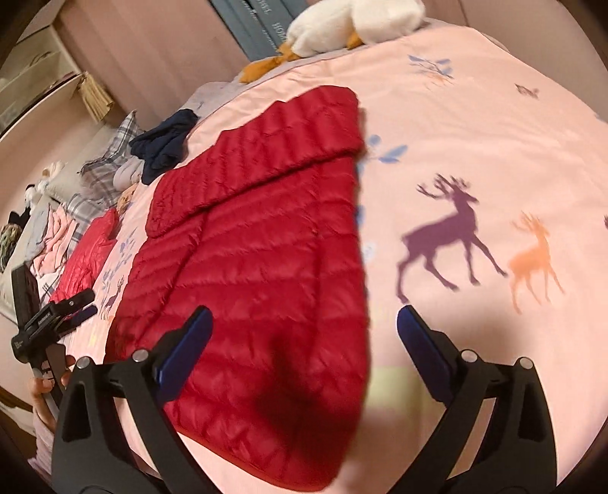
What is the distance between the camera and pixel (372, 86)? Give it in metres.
It's roughly 0.385 m from the lens.
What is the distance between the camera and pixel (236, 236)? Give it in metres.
It's roughly 0.238 m from the lens.
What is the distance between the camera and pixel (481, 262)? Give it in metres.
It's roughly 0.132 m from the lens.
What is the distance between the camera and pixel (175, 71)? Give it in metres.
It's roughly 1.040 m from the lens.
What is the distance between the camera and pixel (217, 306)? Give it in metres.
It's roughly 0.188 m from the lens.
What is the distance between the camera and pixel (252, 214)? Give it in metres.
It's roughly 0.249 m from the lens.
